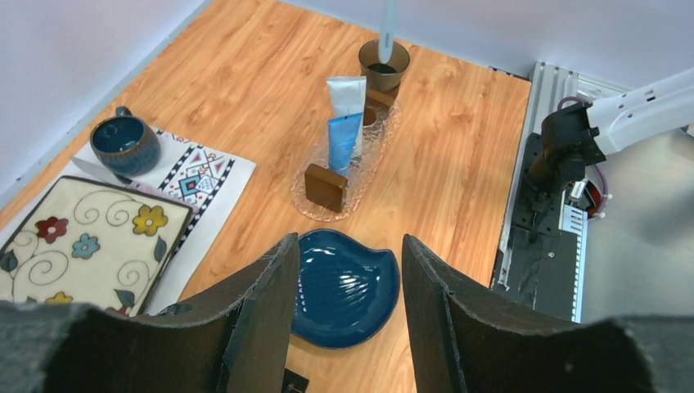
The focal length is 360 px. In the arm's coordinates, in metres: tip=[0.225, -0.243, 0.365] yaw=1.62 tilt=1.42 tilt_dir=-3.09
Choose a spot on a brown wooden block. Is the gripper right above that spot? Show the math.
Brown wooden block: at (326, 184)
Where the gripper would land: (344, 348)
Gap right in the image ≈ -0.029 m
Gap up in the image ≈ 0.205 m
Image right, in the arm's axes = (cos(yaw), sin(yaw)) = (cos(1.62), sin(1.62)) = (-0.049, 0.999)
Image up, in the arm's axes = (-sin(yaw), cos(yaw)) = (-0.999, -0.049)
Move = gap right × image right + gap up × image up = -0.029 × (-0.049, 0.999) + 0.205 × (-0.999, -0.049) = (-0.203, -0.039) m
New position = tip + move = (0.225, -0.243) + (-0.203, -0.039) = (0.022, -0.282) m
Length of the move = √((-0.203)² + (-0.039)²) = 0.207 m
Lined up (within 0.02 m)? 0.207 ≥ 0.02, so no
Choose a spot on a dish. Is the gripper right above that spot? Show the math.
Dish: at (348, 292)
Where the gripper would land: (344, 348)
Gap right in the image ≈ 0.004 m
Gap up in the image ≈ 0.070 m
Image right, in the arm's axes = (cos(yaw), sin(yaw)) = (cos(1.62), sin(1.62)) = (-0.049, 0.999)
Image up, in the arm's axes = (-sin(yaw), cos(yaw)) = (-0.999, -0.049)
Move = gap right × image right + gap up × image up = 0.004 × (-0.049, 0.999) + 0.070 × (-0.999, -0.049) = (-0.070, 0.001) m
New position = tip + move = (0.225, -0.243) + (-0.070, 0.001) = (0.155, -0.242) m
Length of the move = √((-0.070)² + 0.001²) = 0.070 m
Lined up (within 0.02 m)? 0.070 ≥ 0.02, so no
